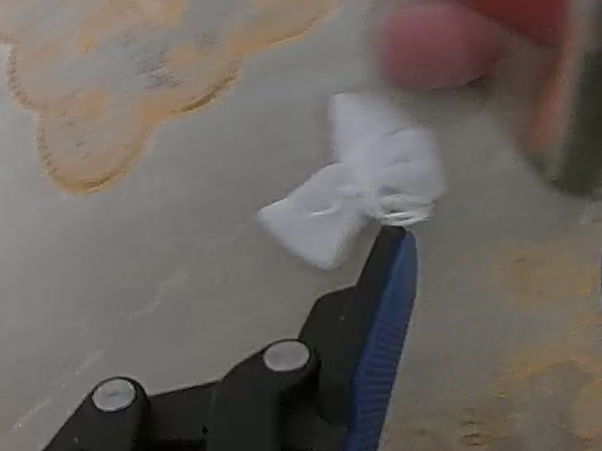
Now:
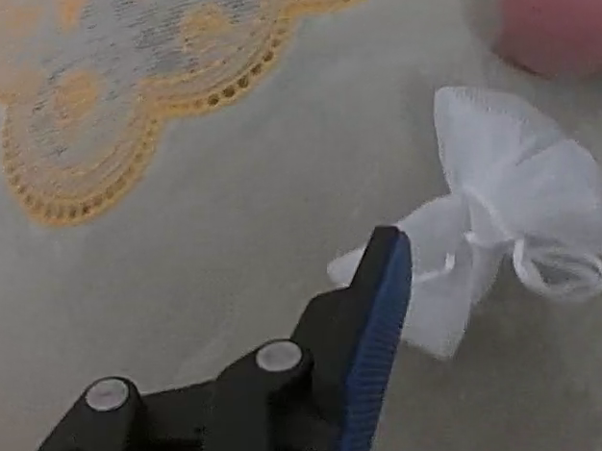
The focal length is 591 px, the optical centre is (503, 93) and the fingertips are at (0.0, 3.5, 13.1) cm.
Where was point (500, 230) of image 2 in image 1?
[363, 184]
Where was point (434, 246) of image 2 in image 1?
[323, 197]
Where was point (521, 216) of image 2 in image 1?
[377, 176]
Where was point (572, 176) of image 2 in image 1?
[415, 150]
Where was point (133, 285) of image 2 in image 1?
[129, 233]
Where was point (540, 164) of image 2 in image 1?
[394, 142]
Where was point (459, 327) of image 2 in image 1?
[336, 245]
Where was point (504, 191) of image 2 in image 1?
[368, 160]
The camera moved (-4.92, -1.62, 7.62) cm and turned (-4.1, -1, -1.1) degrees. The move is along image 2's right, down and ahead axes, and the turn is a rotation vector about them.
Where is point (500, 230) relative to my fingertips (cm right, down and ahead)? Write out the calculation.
Same point in image 1: (363, 184)
Lens distortion: small
Corrected for the turn = (363, 184) rotated by (4.1, 1, 1.1) degrees = (374, 138)
Shift in x = 374 − 500 = -126 px
Pixels from centre = 374 − 503 = -129 px
Depth = (focal length × move right − pixels from centre × move ahead) / shift = (591 × (-4.92) − (-129) × 7.62) / (-126) = (-2907.72 − (-982.98)) / (-126) = -1924.74 / (-126) = 15.3 cm
Right of the camera = (x − centre x) × depth / focal length = (500 − 503) × 15.3 / 591 = -0.1 cm
Down from the camera = (y − centre y) × depth / focal length = (230 − 93) × 15.3 / 591 = 3.5 cm
From the fingertips = (right, down, depth) − fingertips = (-0.1, 3.5, 15.3) − (0.0, 3.5, 13.1) = (-0.1, 0.0, 2.2) cm
Between the fingers? no
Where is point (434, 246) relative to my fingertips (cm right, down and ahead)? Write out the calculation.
Same point in image 1: (323, 197)
Lens distortion: too large to triangulate
Depth by eye ≈ 14.7 cm
Right of the camera = (x − centre x) × depth / focal length = (434 − 503) × 14.7 / 591 = -1.7 cm
Down from the camera = (y − centre y) × depth / focal length = (246 − 93) × 14.7 / 591 = 3.8 cm
From the fingertips = (right, down, depth) − fingertips = (-1.7, 3.8, 14.7) − (0.0, 3.5, 13.1) = (-1.7, 0.3, 1.6) cm
Between the fingers? maybe
